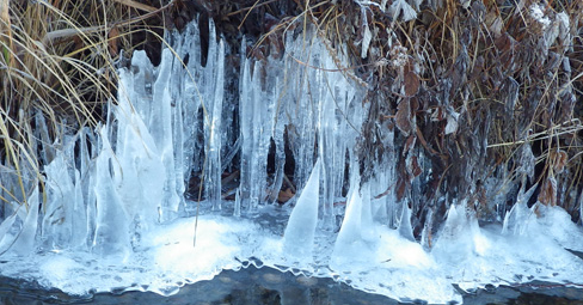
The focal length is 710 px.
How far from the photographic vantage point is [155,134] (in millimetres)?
2768

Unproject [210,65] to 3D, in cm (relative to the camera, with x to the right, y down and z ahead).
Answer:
(-32, -35, 286)

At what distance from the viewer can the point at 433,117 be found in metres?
2.62

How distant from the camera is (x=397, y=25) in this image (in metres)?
2.67

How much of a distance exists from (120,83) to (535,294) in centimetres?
168

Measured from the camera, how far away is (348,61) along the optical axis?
2.76 metres

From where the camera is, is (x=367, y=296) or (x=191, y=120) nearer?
(x=367, y=296)

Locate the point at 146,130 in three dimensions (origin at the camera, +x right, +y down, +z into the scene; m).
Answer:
(-0.54, -0.08, 2.69)

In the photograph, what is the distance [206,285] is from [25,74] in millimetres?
1009

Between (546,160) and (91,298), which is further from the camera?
(546,160)

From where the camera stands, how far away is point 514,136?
288cm

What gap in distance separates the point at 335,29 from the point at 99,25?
0.93 m

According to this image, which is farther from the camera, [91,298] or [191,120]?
[191,120]

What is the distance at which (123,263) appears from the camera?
2.60 meters

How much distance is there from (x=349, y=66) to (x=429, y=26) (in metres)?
0.35

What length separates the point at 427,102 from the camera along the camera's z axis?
2.66 meters

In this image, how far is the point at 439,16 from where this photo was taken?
107 inches

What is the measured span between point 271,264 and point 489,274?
82 centimetres

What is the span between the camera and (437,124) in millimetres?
2743

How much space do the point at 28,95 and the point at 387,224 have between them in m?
1.48

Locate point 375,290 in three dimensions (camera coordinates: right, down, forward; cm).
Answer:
(30, 49, 253)
